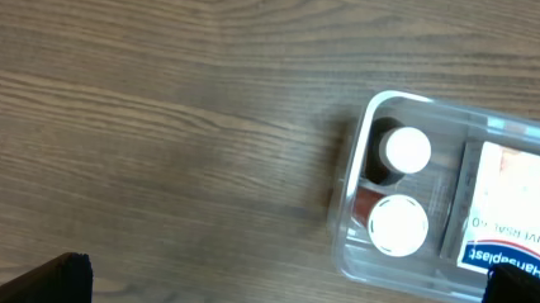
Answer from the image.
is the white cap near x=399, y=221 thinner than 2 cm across no
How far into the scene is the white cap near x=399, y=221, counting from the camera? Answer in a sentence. In this image, the depth of the white cap near x=399, y=221 is roughly 23.1 cm.
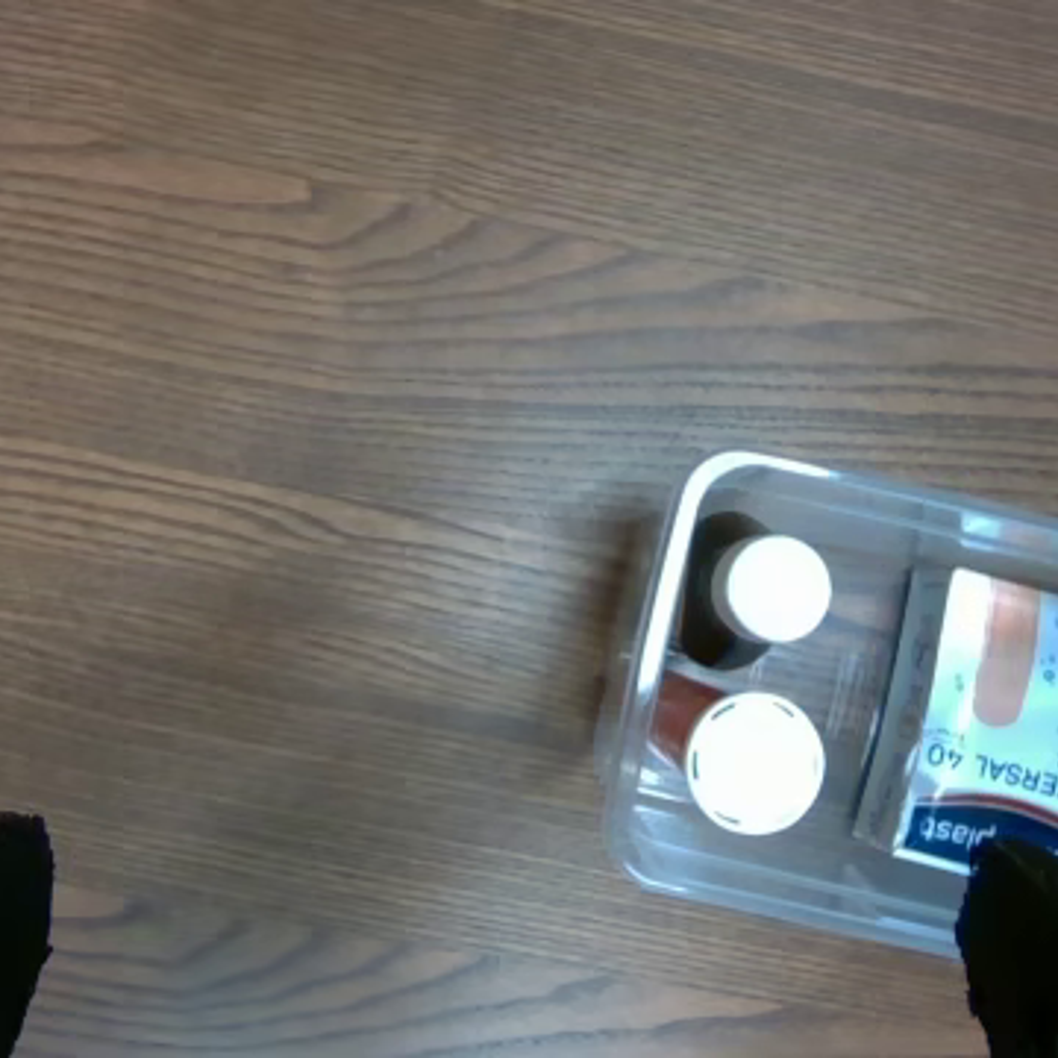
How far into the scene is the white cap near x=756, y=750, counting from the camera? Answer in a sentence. In this image, the depth of the white cap near x=756, y=750 is roughly 23.2 cm.
